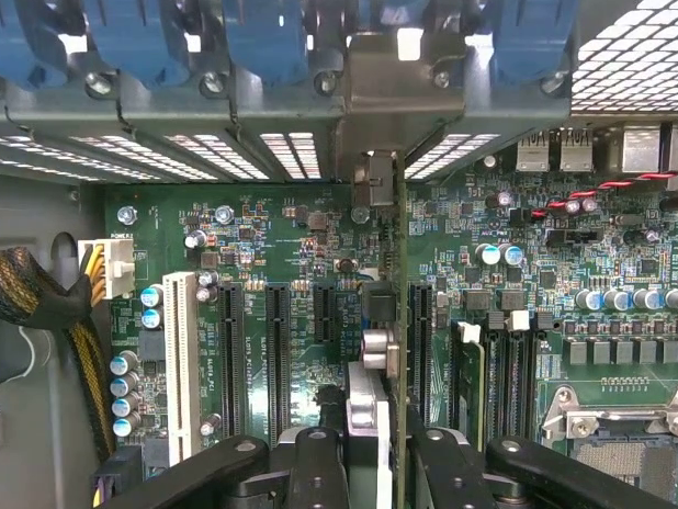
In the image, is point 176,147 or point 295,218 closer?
point 176,147

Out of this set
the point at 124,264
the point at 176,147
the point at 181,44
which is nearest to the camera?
the point at 181,44

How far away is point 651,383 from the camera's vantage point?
0.632 ft

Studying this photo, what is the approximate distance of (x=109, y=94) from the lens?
0.08 meters

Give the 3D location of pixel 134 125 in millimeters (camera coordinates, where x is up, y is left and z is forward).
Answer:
(25, 40, 84)

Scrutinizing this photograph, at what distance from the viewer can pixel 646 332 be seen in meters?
0.19

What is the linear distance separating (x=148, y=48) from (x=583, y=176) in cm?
18.1

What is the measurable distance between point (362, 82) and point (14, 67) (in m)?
0.06

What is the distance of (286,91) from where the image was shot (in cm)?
7.8

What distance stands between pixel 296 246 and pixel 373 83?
117 millimetres

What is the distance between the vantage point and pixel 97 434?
185mm

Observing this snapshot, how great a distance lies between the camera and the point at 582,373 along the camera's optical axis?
0.19 metres

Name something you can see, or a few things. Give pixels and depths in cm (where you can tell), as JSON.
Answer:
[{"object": "green motherboard", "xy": [508, 309], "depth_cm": 18.4}, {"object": "CPU socket", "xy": [629, 436], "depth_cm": 19.2}, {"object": "silver metal end bracket", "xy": [371, 181]}, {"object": "gpu", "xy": [395, 321]}]

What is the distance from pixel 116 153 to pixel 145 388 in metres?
0.12

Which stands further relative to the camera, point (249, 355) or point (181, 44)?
point (249, 355)

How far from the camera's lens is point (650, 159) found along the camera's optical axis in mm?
160

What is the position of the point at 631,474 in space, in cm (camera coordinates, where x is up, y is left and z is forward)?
(-10.1, -13.4, 19.3)

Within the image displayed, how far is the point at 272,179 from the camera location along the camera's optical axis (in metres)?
0.17
